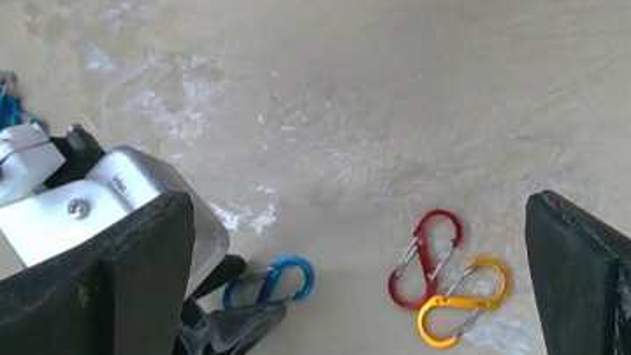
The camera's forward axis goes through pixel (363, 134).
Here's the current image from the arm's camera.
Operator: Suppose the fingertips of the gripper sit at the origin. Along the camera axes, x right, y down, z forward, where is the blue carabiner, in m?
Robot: (-0.046, 0.059, 0.209)
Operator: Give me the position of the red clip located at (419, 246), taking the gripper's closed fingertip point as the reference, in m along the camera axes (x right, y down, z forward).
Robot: (0.028, 0.039, 0.185)
